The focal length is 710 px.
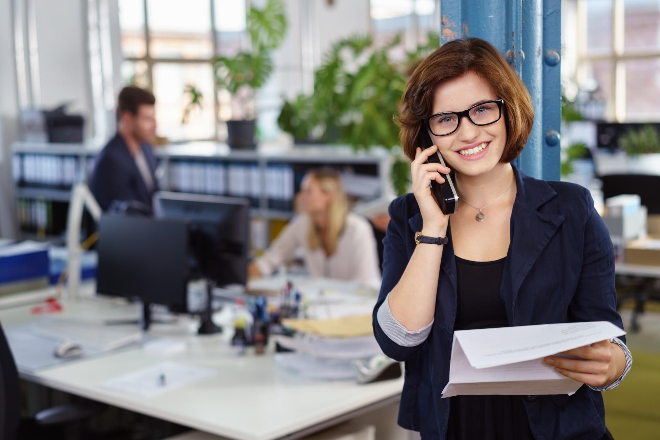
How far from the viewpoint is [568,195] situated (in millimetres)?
1215

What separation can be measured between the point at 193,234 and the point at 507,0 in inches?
72.7

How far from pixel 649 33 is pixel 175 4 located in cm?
636

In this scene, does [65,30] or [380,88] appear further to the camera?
[65,30]

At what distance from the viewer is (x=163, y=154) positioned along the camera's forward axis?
5.15 metres

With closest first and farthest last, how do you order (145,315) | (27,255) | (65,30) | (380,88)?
(145,315) < (27,255) < (380,88) < (65,30)

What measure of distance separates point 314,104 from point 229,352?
2.44 meters

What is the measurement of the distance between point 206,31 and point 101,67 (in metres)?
1.30

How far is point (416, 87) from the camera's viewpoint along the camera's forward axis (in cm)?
122

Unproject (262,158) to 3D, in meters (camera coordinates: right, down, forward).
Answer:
(-0.44, -0.40, 4.59)

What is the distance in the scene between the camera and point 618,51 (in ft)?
32.0

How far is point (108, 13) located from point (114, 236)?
441cm

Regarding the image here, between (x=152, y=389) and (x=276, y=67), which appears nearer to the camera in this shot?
(x=152, y=389)

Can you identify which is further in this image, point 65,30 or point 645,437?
point 65,30

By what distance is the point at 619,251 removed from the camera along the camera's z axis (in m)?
3.60

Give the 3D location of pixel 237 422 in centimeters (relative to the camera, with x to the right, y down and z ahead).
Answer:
(-24, 52, 183)

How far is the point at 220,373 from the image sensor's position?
222cm

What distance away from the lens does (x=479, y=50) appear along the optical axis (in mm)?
1197

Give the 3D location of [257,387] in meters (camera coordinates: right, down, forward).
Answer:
(-0.21, 0.49, 2.08)

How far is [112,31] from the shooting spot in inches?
260

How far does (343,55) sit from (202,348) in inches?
239

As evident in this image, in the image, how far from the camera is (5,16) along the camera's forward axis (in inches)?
243

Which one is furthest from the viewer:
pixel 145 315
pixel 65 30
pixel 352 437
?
pixel 65 30
